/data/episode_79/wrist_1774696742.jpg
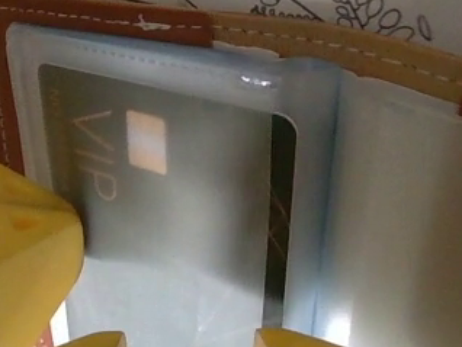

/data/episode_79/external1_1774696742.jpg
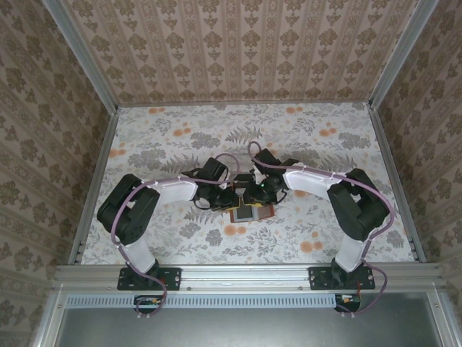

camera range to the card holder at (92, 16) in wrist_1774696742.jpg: 0.11 meters
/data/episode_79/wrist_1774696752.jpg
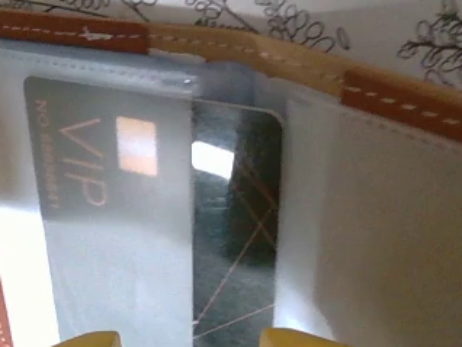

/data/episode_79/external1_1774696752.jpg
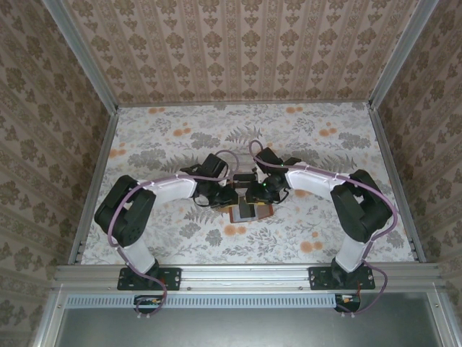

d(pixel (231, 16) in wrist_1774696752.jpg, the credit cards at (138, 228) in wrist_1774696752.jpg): 0.04 meters
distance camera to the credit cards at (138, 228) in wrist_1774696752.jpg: 0.11 meters
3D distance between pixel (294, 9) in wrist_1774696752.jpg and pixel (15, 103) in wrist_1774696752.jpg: 0.06 meters
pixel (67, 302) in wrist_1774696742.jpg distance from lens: 0.13 meters
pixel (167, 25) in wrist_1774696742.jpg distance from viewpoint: 0.10 meters
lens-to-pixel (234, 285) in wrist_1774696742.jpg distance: 0.10 meters
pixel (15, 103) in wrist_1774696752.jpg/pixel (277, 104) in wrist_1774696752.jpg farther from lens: pixel (15, 103) in wrist_1774696752.jpg
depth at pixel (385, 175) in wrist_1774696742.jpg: 0.09 meters
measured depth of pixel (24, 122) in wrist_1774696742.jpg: 0.12 meters
